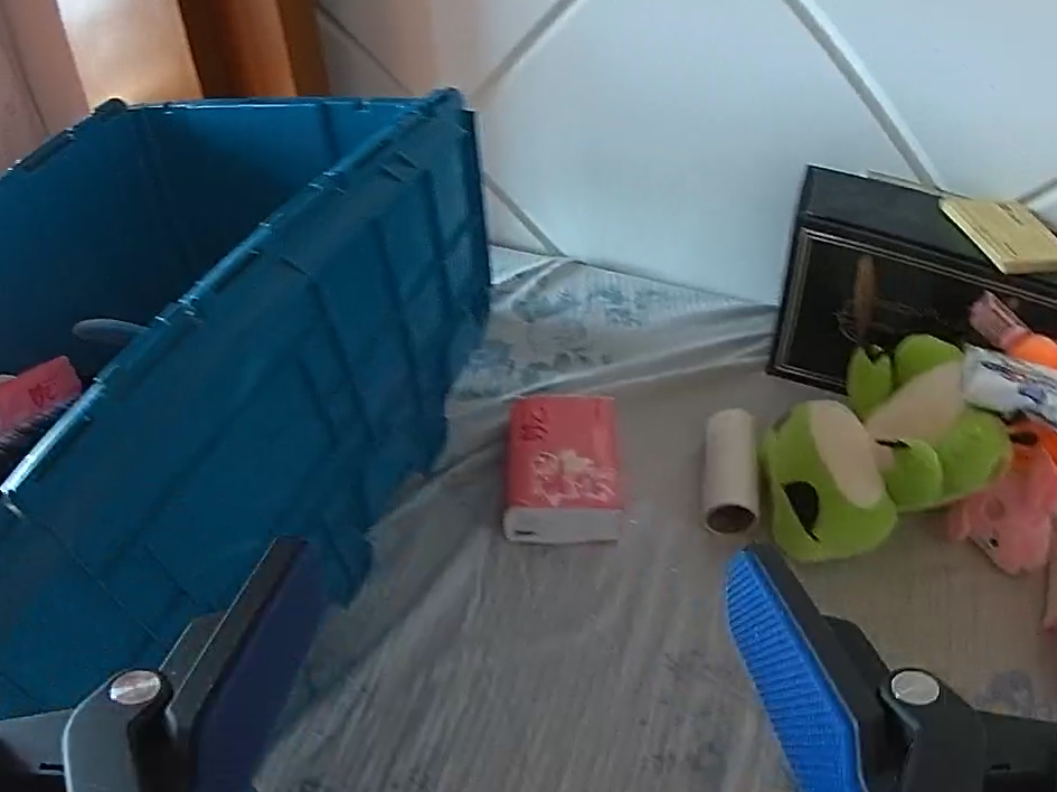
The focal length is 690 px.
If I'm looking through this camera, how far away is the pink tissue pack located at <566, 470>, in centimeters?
52.8 cm
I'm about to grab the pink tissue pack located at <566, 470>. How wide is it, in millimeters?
88 mm
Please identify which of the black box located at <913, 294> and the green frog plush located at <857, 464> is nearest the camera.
The green frog plush
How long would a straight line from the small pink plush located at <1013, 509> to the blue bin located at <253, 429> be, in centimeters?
54.3 cm
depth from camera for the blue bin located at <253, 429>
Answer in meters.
0.310 m
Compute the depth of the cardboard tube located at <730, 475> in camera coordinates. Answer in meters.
0.520 m
